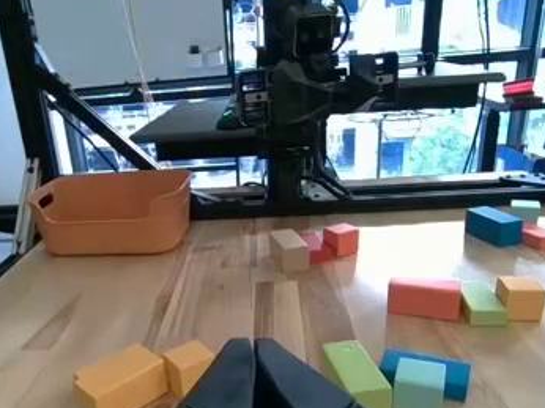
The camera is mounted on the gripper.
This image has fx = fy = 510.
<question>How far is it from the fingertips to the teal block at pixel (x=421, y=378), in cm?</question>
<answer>26</answer>
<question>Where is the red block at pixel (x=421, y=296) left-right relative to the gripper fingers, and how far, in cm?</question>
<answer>right by 18</answer>
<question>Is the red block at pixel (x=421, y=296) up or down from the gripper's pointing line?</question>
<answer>down</answer>
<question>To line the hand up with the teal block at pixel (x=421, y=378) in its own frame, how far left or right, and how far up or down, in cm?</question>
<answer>right by 13, then down by 13</answer>
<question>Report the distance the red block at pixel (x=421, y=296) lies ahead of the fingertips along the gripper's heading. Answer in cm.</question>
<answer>32</answer>
